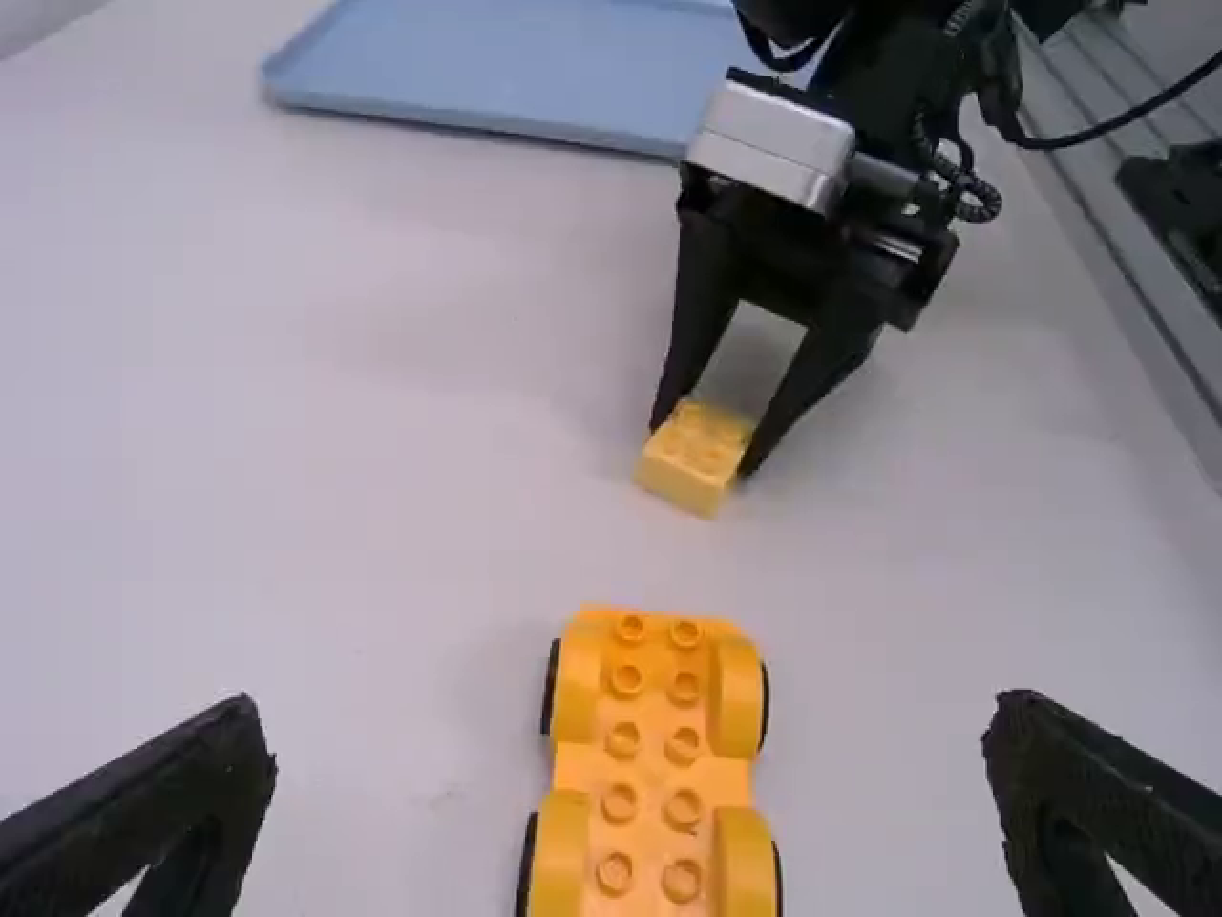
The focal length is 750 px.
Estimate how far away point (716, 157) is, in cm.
22.3
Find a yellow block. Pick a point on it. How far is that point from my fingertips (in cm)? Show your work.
Where the fingertips would meet: at (631, 736), depth ~ 9.5 cm
Yellow block: at (694, 453), depth ~ 26.9 cm
Ahead = object depth - fingertip depth = 26.9 - 9.5 = 17.4 cm
Right of the fingertips ~ 2.3 cm
Down from the fingertips ~ -3.9 cm
Total distance = sqrt(ahead**2 + right**2 + down**2) = sqrt(17.4**2 + 2.3**2 + (-3.9)**2) = 18.0 cm
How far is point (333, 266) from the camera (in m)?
0.355
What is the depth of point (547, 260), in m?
0.375
